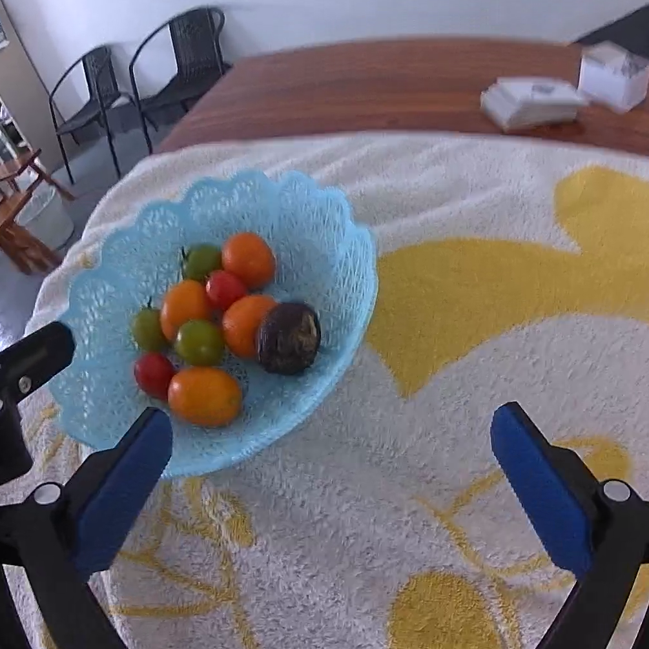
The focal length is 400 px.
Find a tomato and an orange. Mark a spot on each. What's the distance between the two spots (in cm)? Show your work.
Tomato: pixel (204, 394), depth ≈ 19.7 cm
Orange: pixel (243, 316), depth ≈ 21.7 cm
Gap across the image ≈ 4.5 cm
Depth gap = 21.7 − 19.7 = 2.0 cm
Total distance = √(gap across the image² + depth gap²) = √(4.5² + 2.0²) = 4.9 cm
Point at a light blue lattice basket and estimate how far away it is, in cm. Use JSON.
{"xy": [326, 255], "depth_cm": 25.1}
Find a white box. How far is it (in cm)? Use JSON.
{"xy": [613, 77], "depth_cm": 32.9}
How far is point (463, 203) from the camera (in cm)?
28.3
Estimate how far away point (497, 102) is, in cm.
36.0
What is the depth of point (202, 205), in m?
0.286
